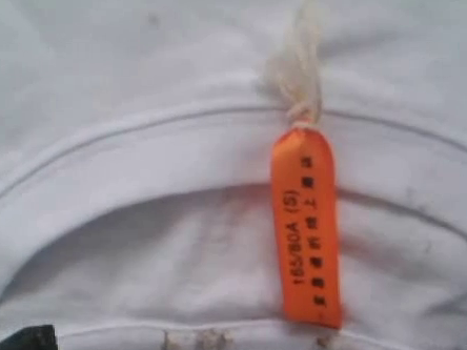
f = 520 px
The longest side of the orange neck tag is approximately 1.9in.
The orange neck tag is at a depth of 4.6in.
Edge to edge, the orange neck tag spans 0.6in.
